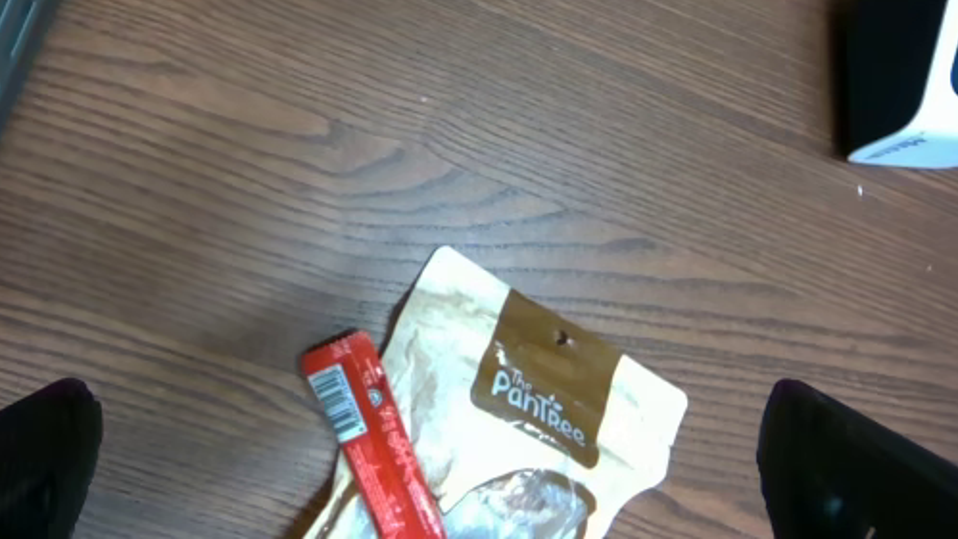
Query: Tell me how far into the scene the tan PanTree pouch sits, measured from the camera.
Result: Approximately 28.7 centimetres.
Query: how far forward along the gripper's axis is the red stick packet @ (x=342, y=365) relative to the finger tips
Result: Approximately 14.9 centimetres.
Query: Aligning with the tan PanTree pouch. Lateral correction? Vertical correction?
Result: Right: 5.7 centimetres; down: 14.7 centimetres.
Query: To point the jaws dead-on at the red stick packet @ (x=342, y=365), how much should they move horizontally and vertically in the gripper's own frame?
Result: Left: 3.5 centimetres; down: 12.1 centimetres.
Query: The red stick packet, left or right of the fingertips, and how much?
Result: Left: 3.5 centimetres.
